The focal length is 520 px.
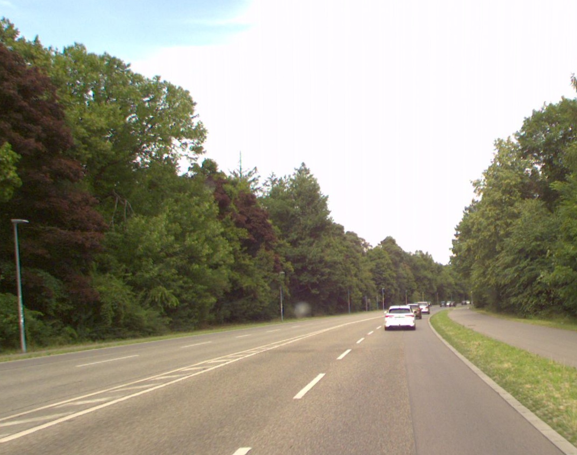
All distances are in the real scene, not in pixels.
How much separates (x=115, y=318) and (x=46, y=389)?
21.6 metres

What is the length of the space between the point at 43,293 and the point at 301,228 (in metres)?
44.5

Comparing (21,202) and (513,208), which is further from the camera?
(513,208)

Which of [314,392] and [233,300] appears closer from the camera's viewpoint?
[314,392]

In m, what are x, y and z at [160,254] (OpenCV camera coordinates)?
(-7.70, 1.86, 34.97)

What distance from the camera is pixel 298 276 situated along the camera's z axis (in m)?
74.9

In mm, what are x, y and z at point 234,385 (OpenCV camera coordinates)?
(-985, 2989, 9999)

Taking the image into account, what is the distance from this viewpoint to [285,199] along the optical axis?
2864 inches

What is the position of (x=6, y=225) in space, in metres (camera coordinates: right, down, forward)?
(-13.55, 0.16, 29.15)

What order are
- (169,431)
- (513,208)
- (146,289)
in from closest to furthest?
(169,431), (146,289), (513,208)

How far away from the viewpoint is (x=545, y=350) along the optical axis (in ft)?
44.1

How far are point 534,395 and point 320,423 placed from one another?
140 inches

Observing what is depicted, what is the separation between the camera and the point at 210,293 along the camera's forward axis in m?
41.7

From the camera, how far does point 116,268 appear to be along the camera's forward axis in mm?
34360

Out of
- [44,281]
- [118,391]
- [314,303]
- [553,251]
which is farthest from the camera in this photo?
[314,303]

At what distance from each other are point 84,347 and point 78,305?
666 centimetres

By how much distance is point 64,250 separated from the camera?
93.9ft

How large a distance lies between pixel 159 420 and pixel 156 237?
2772 centimetres

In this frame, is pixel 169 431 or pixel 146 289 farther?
pixel 146 289

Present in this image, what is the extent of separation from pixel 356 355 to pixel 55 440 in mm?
9705

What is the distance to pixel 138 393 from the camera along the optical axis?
9.58 meters

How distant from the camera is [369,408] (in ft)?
23.6

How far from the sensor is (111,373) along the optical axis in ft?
42.8
